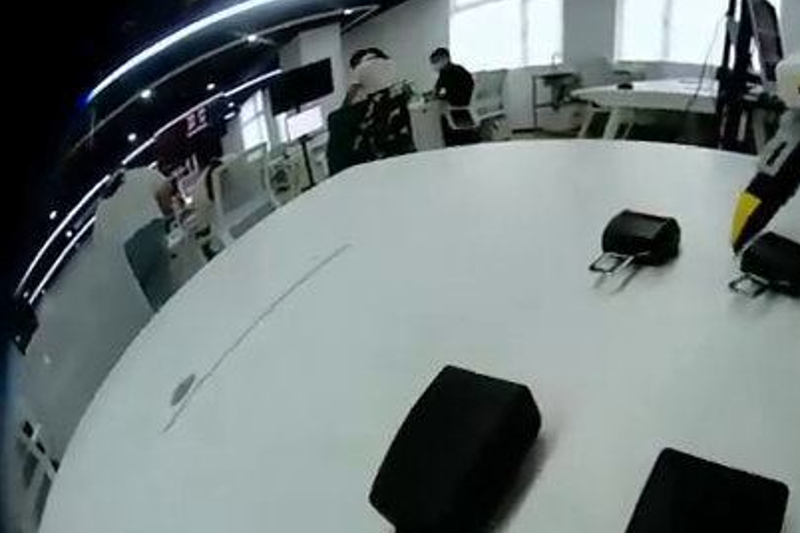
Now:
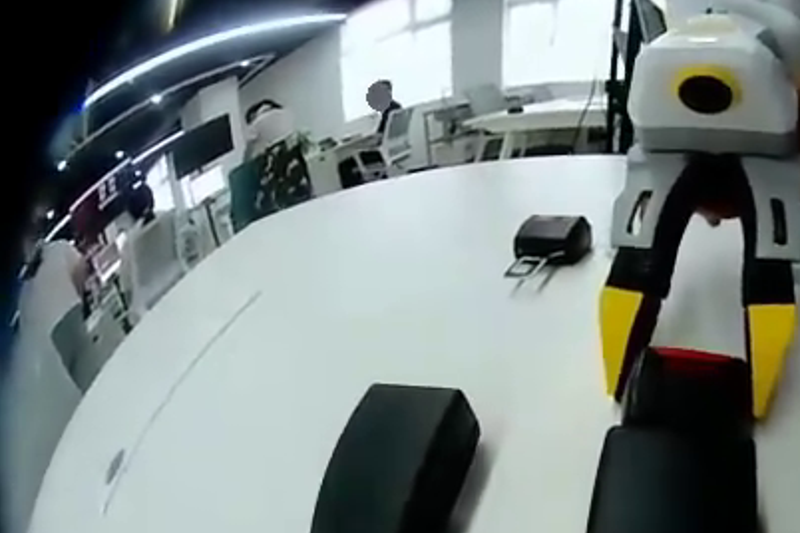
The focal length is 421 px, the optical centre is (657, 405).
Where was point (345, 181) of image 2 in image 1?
[447, 136]
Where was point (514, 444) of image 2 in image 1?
[573, 439]
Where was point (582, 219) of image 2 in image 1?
[672, 222]
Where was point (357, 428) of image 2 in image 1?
[426, 406]
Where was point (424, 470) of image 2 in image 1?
[484, 455]
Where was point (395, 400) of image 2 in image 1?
[464, 386]
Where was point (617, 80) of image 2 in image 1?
[728, 69]
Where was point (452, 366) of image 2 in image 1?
[526, 354]
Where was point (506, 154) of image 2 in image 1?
[612, 128]
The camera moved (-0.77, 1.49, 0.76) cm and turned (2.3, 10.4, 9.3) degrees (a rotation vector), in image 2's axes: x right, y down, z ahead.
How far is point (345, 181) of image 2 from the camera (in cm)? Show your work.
Same point in image 1: (447, 136)
Lens distortion: too large to triangulate
Estimated depth ≈ 249.3 cm
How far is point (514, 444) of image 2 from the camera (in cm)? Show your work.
Same point in image 1: (573, 439)
Lens distortion: small
Without the rotation = (573, 439) rotated by (-2.3, -10.4, -9.3) degrees = (498, 479)
Shift in y = 479 - 444 = 35 px
Pixels from centre = 479 - 405 = 74 px
Depth = (focal length * move down - pixels from centre * move ahead) / shift = (421 * 1.49 - 74 * 0.76) / 35 = (627.29 - 56.24) / 35 = 571.05 / 35 = 16.3 cm
